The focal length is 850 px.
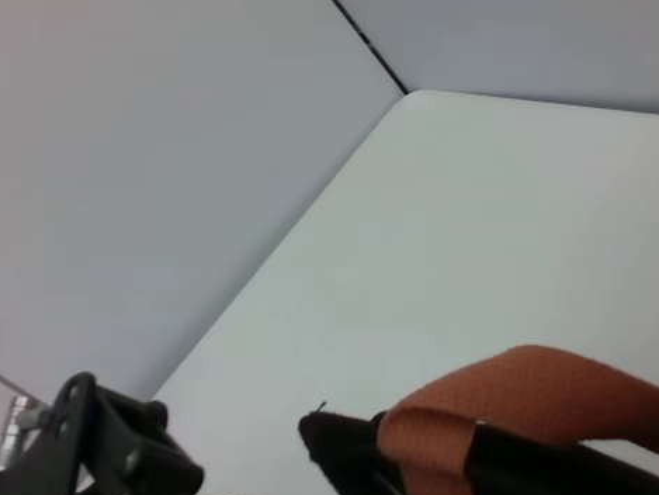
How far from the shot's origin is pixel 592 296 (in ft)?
1.613

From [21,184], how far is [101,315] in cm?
12.3

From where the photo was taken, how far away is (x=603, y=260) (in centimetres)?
50.4

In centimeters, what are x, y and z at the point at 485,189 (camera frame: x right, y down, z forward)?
(11.5, -4.3, 62.2)

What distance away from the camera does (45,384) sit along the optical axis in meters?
0.683

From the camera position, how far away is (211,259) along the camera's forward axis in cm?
73.3

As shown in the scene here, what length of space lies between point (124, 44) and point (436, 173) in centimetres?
25.8

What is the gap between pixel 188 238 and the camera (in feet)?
2.355

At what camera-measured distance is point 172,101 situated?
683 mm

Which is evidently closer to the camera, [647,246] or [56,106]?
[647,246]

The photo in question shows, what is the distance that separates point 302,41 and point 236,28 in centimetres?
6.2

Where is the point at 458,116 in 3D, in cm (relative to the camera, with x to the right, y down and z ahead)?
(10.8, -11.0, 70.8)

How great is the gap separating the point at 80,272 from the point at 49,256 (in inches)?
1.06

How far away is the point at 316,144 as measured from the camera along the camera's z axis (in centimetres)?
76.2

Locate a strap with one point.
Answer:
(541,400)

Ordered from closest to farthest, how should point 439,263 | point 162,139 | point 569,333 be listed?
point 569,333 < point 439,263 < point 162,139

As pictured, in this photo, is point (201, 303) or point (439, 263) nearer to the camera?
point (439, 263)

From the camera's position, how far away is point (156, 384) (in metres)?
0.733
